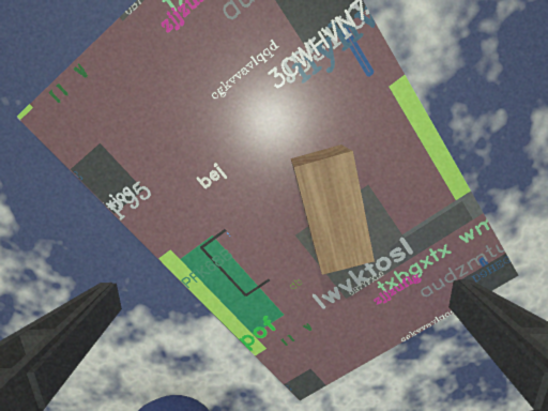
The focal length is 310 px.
Q1. depth from camera for the surface at (361, 63)
A1. 0.138 meters

Q2. Please give distance of the book at pixel (224, 183) from the block at pixel (334, 208).
A2. 0.056 meters

Q3. what is distance between the surface at (35, 5) and the surface at (402, 232)
A3. 0.204 meters

Q4. Relative to the camera, is the block at pixel (334, 208) farther off than the surface at (402, 232)? Reply YES or NO.
A4. NO

